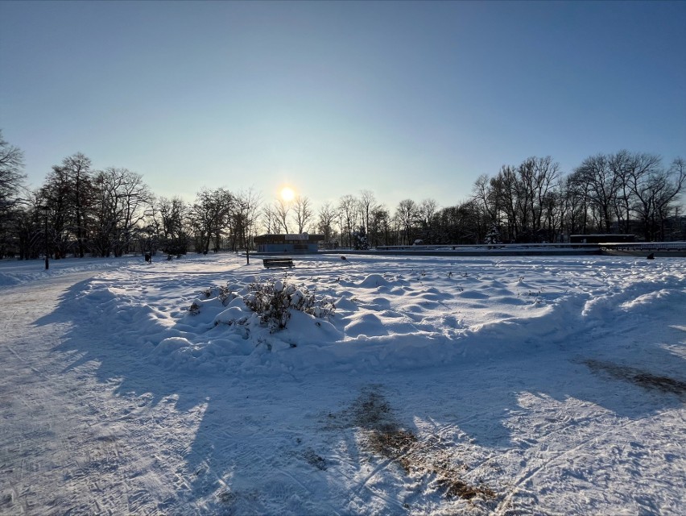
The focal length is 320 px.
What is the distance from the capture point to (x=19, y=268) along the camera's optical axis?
23.2 metres

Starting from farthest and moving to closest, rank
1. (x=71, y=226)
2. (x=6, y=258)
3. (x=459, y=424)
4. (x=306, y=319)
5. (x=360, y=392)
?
(x=6, y=258)
(x=71, y=226)
(x=306, y=319)
(x=360, y=392)
(x=459, y=424)

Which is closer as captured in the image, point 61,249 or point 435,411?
point 435,411

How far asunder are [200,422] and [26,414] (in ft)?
6.27

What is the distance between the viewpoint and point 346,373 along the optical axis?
450cm

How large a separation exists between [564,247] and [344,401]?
33941 mm

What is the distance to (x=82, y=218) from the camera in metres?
39.8

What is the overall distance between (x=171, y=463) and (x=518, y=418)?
3223 mm

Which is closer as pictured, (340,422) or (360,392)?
(340,422)

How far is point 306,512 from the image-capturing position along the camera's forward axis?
6.84 feet

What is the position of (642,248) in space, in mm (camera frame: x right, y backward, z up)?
(21761, -23000, 672)

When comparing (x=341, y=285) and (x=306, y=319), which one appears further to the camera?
(x=341, y=285)

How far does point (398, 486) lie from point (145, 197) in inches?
2089

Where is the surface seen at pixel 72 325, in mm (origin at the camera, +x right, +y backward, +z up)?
(-5953, -6965, -1477)

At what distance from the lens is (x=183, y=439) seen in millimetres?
2936

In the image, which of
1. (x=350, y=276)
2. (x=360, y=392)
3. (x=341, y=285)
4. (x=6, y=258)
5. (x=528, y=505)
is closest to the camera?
(x=528, y=505)

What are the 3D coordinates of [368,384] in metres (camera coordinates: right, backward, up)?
(0.33, -4.12, -1.65)

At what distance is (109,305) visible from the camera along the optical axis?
27.1 feet

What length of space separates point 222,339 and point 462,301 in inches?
231

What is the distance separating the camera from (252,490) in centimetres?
229

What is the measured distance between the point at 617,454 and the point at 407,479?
1.78 metres

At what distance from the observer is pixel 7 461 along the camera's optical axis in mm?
2605

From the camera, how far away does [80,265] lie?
79.0 feet
